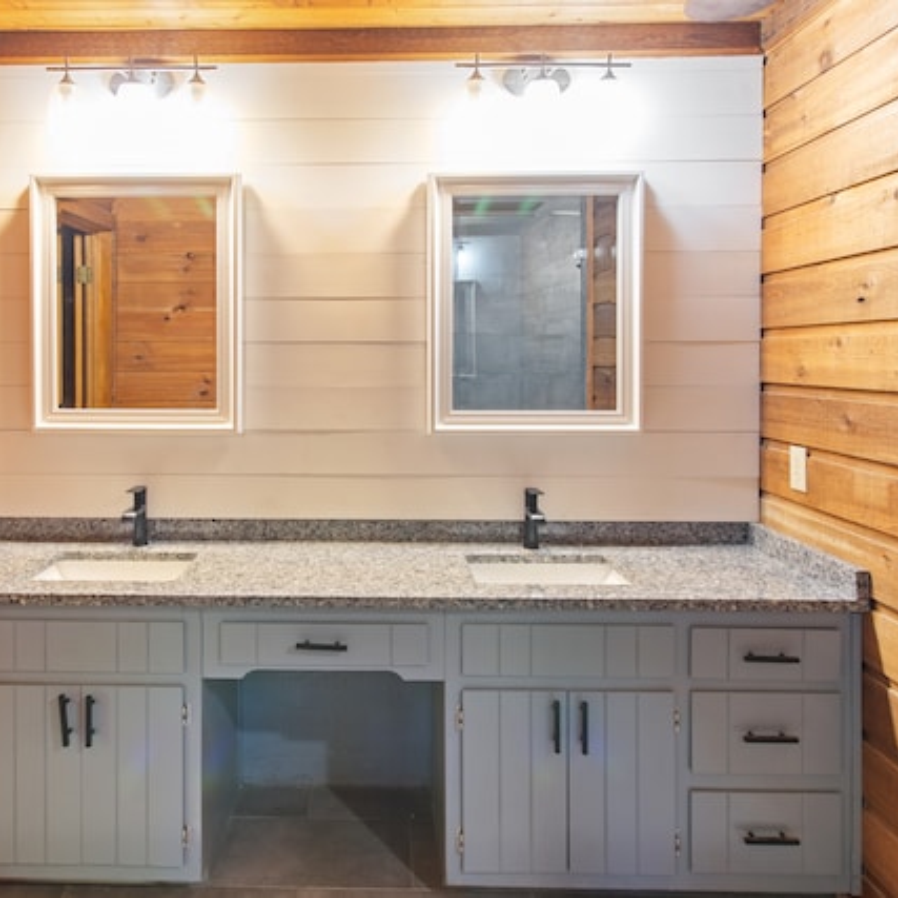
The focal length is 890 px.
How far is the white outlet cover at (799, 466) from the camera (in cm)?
232.4
